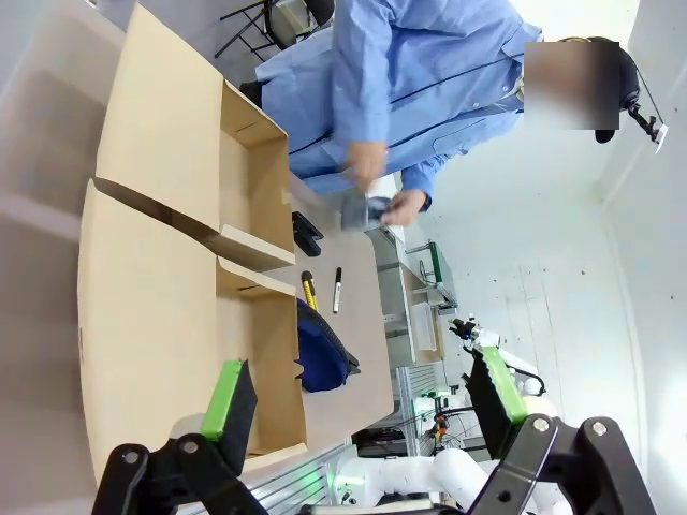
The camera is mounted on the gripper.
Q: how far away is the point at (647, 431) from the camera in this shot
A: About 245cm
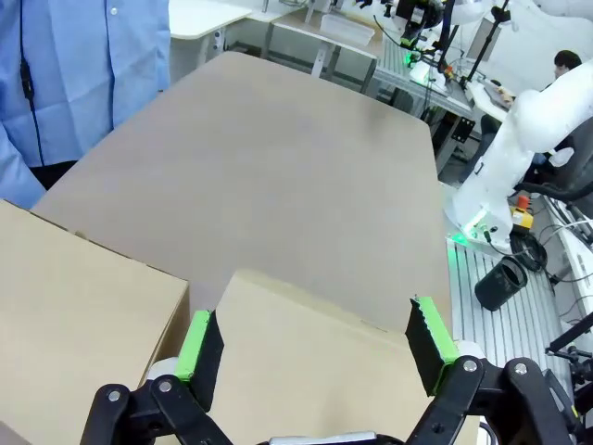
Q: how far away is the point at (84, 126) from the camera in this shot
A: About 49cm
